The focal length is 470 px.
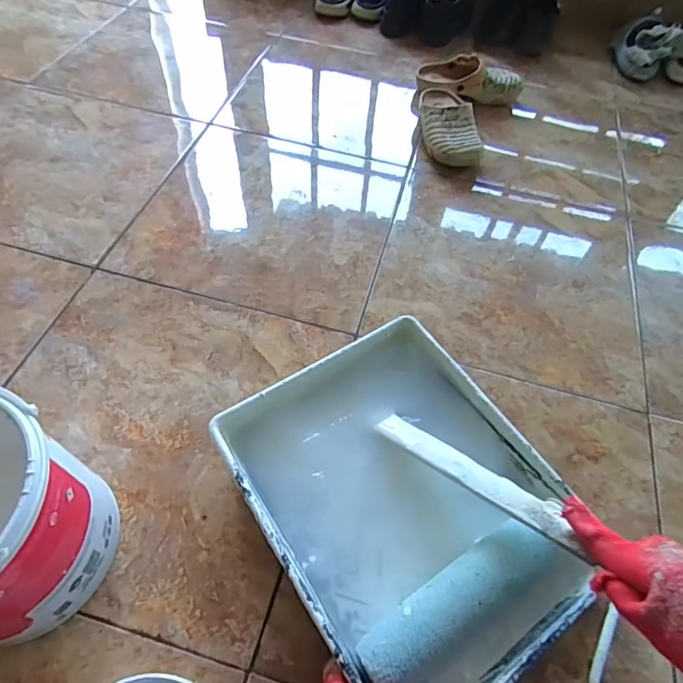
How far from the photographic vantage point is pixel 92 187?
80.0 cm

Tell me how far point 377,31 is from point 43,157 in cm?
83.8

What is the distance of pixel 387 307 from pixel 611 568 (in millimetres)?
427

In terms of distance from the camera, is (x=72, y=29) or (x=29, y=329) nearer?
(x=29, y=329)

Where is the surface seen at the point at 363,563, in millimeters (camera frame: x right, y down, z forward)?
(22, 223, 467)

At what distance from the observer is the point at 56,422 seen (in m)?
0.561

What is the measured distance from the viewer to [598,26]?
1.253 metres

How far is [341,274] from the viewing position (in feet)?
2.357

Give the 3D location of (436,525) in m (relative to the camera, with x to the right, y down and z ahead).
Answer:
(0.100, 0.193, 0.490)

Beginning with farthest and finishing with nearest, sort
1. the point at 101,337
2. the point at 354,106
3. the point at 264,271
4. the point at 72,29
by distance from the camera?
1. the point at 354,106
2. the point at 72,29
3. the point at 264,271
4. the point at 101,337

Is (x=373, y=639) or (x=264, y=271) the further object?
(x=264, y=271)

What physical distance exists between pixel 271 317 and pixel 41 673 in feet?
1.474

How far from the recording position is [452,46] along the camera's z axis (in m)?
1.166

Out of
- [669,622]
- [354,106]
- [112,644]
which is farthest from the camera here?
[354,106]

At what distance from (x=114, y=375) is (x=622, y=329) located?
0.720 meters

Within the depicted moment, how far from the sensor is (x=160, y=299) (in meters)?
0.671

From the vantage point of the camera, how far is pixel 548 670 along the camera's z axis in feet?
1.492

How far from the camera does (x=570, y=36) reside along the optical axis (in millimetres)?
1274

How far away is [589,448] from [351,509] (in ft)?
1.040

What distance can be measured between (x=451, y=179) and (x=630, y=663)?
74.4cm

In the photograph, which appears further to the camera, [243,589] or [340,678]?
[243,589]

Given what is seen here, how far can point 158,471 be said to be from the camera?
53.6cm

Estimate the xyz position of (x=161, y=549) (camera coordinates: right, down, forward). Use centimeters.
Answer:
(-18.9, 22.0, 49.1)
